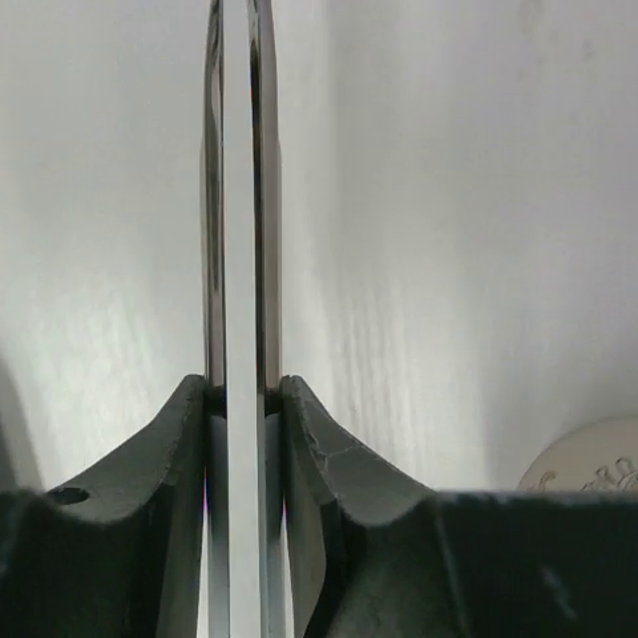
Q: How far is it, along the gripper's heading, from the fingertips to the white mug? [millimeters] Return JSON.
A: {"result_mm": 19}
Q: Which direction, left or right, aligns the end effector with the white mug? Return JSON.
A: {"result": "right"}
